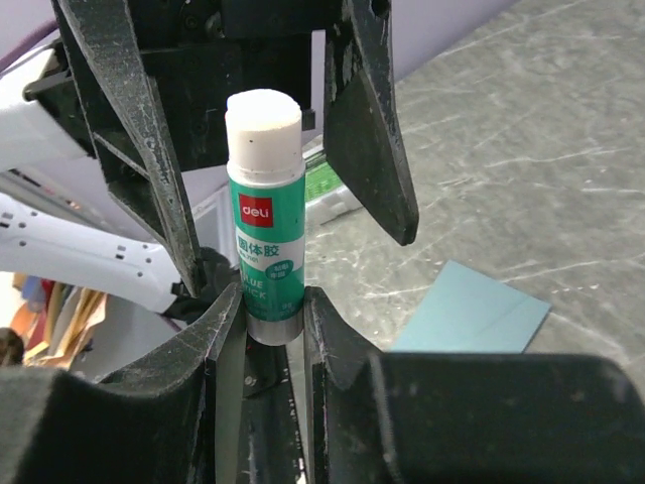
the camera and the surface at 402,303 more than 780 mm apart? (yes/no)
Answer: No.
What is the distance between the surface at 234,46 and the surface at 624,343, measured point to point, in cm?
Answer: 37.6 cm.
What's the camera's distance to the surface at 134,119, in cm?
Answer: 12.4 cm.
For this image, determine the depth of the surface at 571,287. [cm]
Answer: 40.5 cm.
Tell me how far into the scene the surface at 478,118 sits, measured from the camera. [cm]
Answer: 55.1 cm.
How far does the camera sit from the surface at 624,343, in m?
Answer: 0.365 m.
